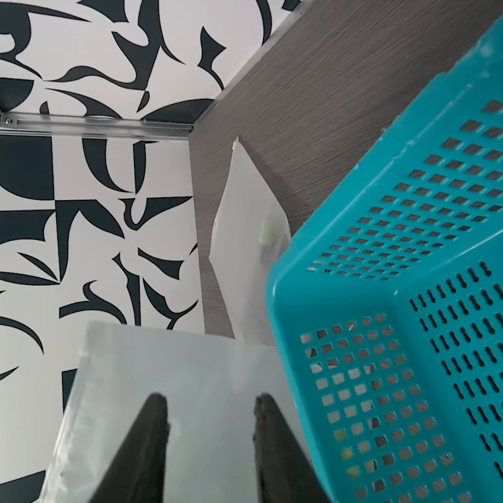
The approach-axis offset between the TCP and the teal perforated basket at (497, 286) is 11.9 centimeters.
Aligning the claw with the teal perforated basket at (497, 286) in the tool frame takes 18.3 centimeters right and 5.2 centimeters down.
